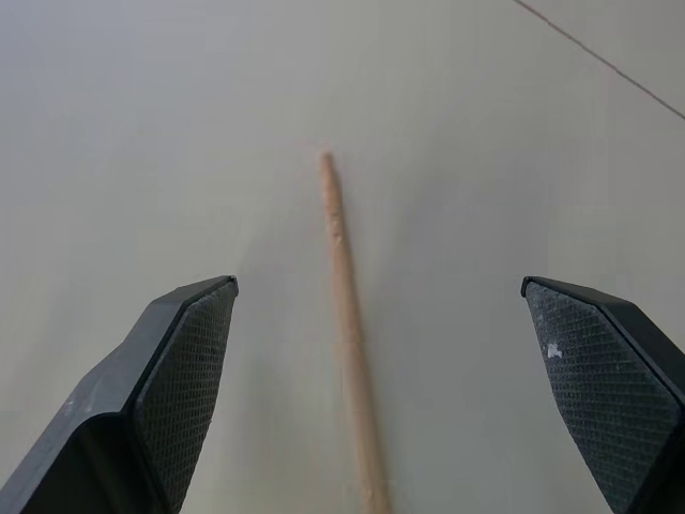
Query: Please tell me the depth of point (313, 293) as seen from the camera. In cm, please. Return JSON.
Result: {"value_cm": 12.2}
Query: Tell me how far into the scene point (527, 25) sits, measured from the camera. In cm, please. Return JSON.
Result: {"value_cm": 17.1}
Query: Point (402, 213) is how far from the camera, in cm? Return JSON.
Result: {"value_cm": 13.5}
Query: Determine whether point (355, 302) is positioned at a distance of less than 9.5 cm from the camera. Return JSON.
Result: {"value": false}
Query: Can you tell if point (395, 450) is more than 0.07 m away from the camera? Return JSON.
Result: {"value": true}
